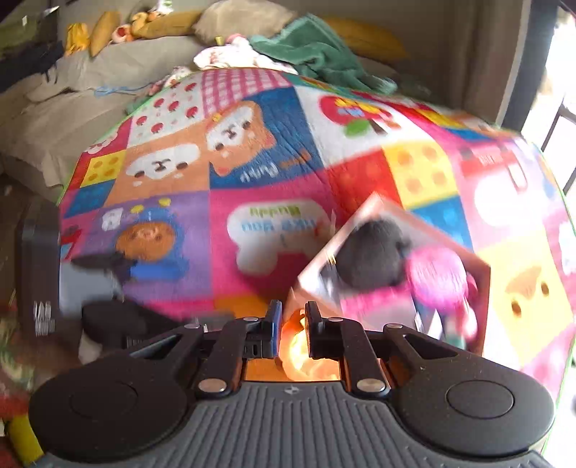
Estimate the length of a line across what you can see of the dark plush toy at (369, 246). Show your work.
True size ~ 7.3 cm
Opposite edges: (365, 222), (378, 287)
Size in the image = sqrt((378 - 365)**2 + (287 - 222)**2) = 66 px
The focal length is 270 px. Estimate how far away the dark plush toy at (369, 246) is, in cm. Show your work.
Distance = focal length * true size / size in the image = 270 * 7.3 / 66 = 29.9 cm
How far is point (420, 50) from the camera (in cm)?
69.4
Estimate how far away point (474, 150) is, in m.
0.352
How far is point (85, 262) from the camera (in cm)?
19.4
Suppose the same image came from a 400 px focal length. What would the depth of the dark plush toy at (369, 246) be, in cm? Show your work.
Distance = focal length * true size / size in the image = 400 * 7.3 / 66 = 44.2 cm
